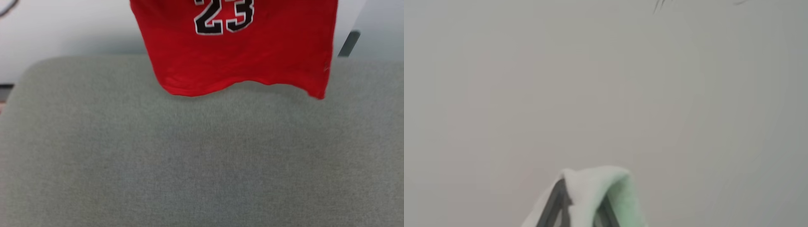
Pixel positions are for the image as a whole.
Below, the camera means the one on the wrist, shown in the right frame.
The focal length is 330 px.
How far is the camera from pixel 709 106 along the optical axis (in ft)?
1.234

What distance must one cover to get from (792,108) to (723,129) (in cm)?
7.3

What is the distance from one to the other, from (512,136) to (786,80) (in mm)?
315

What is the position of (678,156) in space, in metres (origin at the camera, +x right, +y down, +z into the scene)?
(0.082, 0.049, 0.384)

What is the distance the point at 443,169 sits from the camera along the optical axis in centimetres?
42.0

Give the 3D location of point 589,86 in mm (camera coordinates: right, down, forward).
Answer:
(-20, -31, 390)

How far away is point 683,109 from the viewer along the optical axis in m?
0.379

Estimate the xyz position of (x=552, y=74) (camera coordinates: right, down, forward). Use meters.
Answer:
(-0.063, -0.046, 0.393)

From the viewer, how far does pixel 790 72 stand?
1.196ft

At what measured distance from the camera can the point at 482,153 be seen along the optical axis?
41.4cm

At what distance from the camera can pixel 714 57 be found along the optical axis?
36.9 centimetres

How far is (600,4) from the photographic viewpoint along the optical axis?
0.372 m

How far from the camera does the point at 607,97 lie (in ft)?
1.277

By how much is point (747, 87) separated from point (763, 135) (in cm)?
5.6

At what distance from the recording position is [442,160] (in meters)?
0.418

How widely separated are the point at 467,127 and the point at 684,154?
0.883 ft

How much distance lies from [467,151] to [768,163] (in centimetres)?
35.8

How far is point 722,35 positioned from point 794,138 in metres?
0.135
